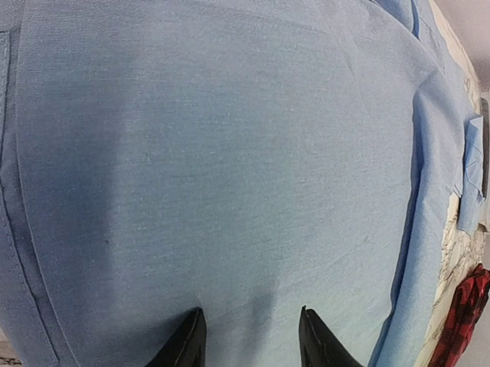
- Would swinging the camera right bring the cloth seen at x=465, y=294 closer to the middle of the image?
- Yes.
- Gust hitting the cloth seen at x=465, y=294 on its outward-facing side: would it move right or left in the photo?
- Left.
